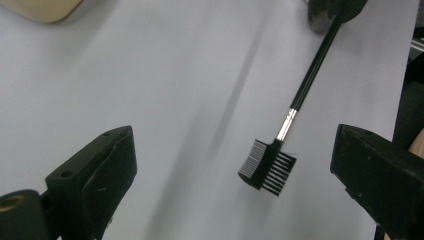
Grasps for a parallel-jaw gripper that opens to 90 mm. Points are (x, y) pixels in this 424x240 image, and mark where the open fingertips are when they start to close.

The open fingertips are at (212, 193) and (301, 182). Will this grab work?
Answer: Yes

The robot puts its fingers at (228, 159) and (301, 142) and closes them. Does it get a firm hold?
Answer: No

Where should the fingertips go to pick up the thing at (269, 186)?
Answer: [[247, 131], [272, 211]]

